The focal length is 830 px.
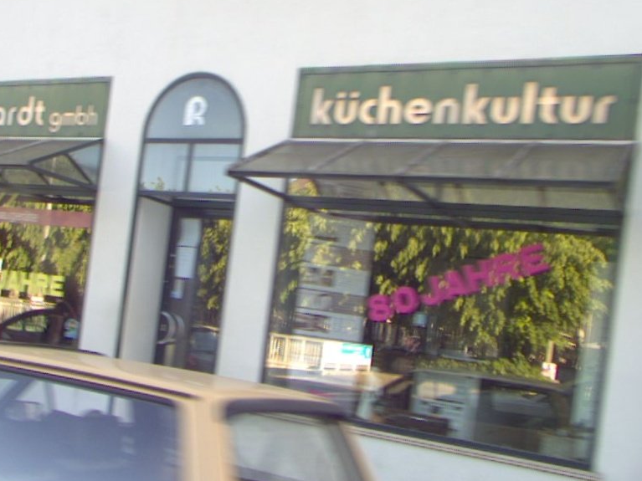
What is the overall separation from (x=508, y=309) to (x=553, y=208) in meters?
5.79

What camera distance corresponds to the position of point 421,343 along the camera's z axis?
26.0 ft

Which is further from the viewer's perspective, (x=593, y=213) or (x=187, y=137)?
(x=187, y=137)

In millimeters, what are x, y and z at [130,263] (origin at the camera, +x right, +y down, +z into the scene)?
(-1832, 200, 7755)

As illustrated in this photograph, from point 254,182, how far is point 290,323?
1456 mm

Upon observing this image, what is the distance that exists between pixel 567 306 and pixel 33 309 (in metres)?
7.19

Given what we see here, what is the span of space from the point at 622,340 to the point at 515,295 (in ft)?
19.5

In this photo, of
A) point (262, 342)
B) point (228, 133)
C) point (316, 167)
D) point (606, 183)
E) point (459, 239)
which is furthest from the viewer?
point (459, 239)

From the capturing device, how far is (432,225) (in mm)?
9620

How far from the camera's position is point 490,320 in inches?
473

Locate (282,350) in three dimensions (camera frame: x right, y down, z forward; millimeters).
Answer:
(-359, 960, 7385)

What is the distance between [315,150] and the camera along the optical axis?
267 inches

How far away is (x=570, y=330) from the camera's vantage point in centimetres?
1156

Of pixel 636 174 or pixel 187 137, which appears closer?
pixel 636 174

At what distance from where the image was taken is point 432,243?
37.1ft

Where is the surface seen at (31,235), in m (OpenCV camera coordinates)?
(-3.77, -0.08, 10.45)

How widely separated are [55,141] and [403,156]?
373 centimetres

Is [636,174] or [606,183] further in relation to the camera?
[636,174]

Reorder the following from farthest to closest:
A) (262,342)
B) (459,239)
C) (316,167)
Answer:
(459,239), (262,342), (316,167)

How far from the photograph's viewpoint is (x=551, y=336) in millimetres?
11639

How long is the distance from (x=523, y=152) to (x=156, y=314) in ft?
13.0

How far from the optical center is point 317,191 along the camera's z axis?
7281 millimetres

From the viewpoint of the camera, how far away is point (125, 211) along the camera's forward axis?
7.86 metres
